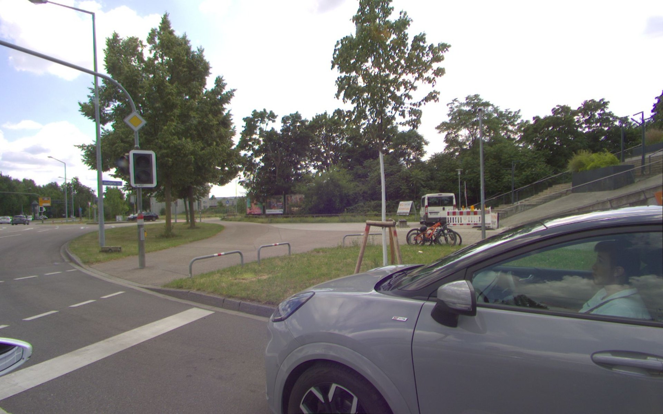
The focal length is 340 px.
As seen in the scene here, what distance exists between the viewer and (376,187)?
45945 millimetres

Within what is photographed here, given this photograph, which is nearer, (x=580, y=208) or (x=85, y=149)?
(x=580, y=208)

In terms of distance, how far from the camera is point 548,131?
124 ft

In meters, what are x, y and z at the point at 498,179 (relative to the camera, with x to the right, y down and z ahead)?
(20.69, -3.97, 42.08)

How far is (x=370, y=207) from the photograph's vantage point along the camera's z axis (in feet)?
142

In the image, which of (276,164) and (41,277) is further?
(276,164)

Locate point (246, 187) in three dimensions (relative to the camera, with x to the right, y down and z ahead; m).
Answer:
(-12.92, -3.74, 50.89)

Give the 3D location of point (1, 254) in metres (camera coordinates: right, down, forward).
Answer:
(-12.24, 1.47, 12.55)

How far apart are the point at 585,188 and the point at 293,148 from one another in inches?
1543

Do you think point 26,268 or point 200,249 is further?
point 200,249

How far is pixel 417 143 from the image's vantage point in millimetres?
47646

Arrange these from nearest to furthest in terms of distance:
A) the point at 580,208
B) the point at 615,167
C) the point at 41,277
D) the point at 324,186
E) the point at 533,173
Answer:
the point at 41,277 < the point at 580,208 < the point at 615,167 < the point at 533,173 < the point at 324,186

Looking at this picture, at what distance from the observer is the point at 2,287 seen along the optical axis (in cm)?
710

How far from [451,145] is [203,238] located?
37.8 meters

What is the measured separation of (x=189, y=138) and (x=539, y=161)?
3646 centimetres

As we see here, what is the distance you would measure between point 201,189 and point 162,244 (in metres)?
17.8

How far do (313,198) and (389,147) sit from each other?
13.5 meters

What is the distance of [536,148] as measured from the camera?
40.8 metres

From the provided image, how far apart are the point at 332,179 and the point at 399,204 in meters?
9.31

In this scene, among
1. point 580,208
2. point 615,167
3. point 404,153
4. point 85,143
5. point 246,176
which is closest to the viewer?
point 580,208

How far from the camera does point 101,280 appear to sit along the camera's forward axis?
806 centimetres

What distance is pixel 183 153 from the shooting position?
16928mm

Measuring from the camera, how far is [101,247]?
1377cm
